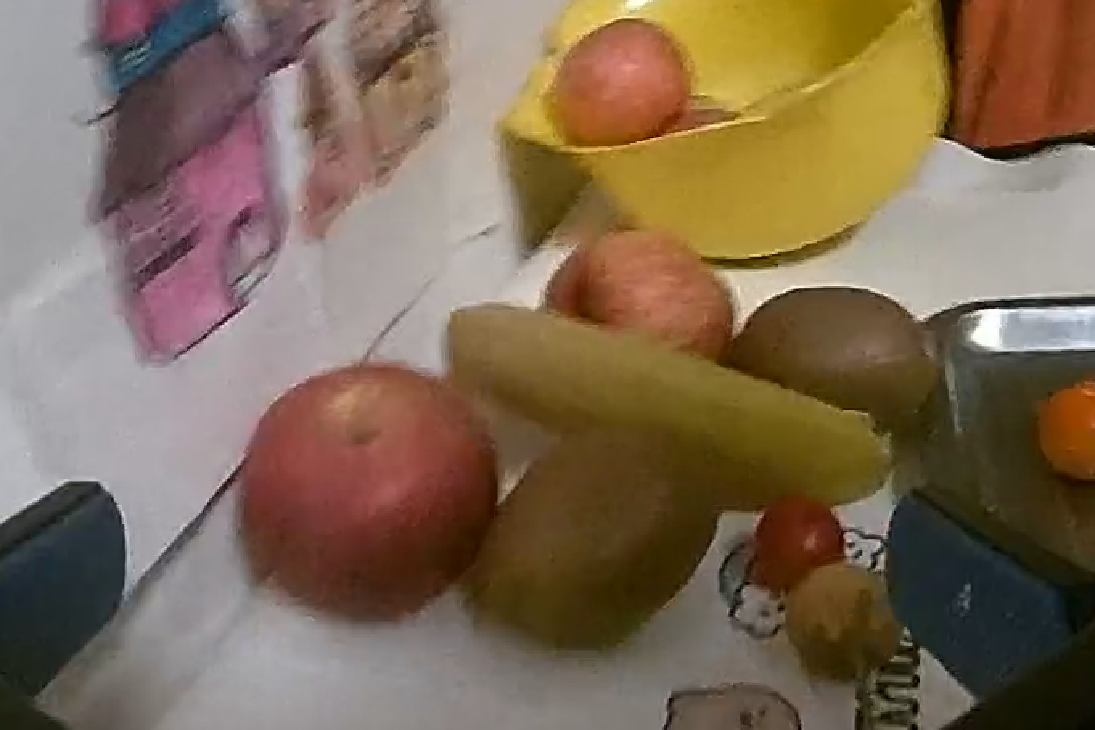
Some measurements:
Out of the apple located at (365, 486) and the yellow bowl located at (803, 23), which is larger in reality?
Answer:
The yellow bowl
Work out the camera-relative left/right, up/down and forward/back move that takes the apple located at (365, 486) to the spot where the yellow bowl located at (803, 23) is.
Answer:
Right by 18.9 centimetres, then up by 16.3 centimetres, then forward by 31.9 centimetres
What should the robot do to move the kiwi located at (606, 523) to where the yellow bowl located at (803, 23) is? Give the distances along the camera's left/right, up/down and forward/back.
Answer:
Right by 13.1 centimetres, then up by 17.1 centimetres, then forward by 32.3 centimetres
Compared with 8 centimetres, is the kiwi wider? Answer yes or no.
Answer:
No
